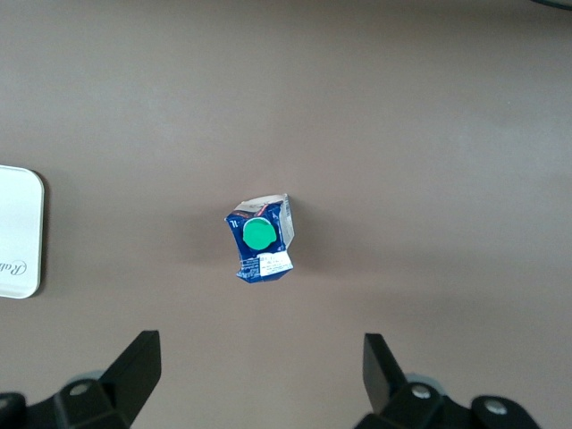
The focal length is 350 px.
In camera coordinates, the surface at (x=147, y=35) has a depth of 20.8in.
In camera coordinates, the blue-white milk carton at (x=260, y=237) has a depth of 14.5in.
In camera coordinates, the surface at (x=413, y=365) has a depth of 23.1in.
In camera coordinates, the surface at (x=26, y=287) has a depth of 22.9in.
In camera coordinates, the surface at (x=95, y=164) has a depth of 22.0in.
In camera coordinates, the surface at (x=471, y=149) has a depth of 21.2in.
